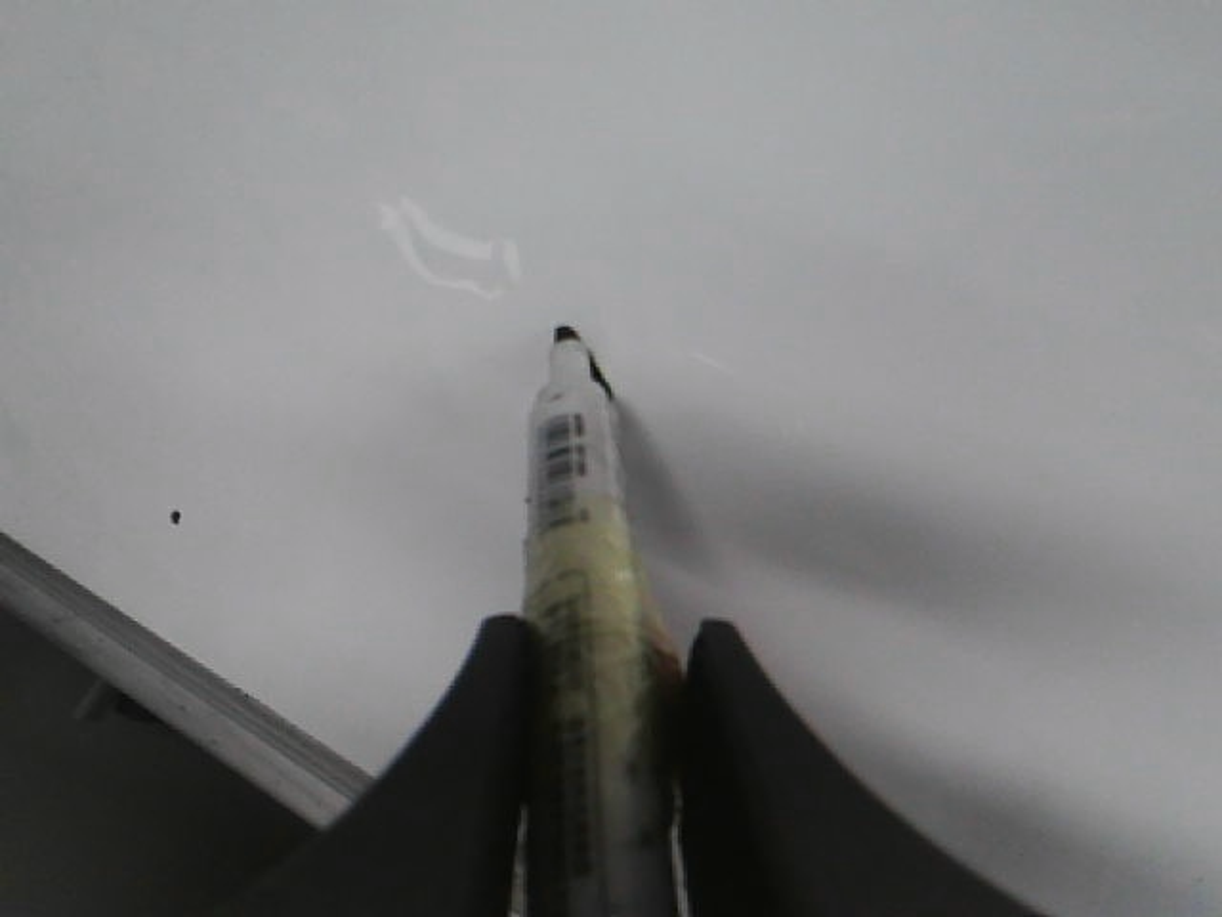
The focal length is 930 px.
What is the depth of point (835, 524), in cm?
16.0
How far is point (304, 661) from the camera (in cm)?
22.2
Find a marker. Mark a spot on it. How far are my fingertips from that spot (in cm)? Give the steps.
Where the fingertips would meet: at (623, 692), depth ≈ 11.7 cm
Marker: at (608, 667), depth ≈ 9.4 cm
Ahead = object depth - fingertip depth = 9.4 - 11.7 = -2.3 cm
Right of the fingertips ≈ -0.2 cm
Down from the fingertips ≈ -0.9 cm
Straight-line distance = √(ahead² + right² + down²) = √((-2.3)² + (-0.2)² + (-0.9)²) = 2.5 cm
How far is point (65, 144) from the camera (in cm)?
21.2
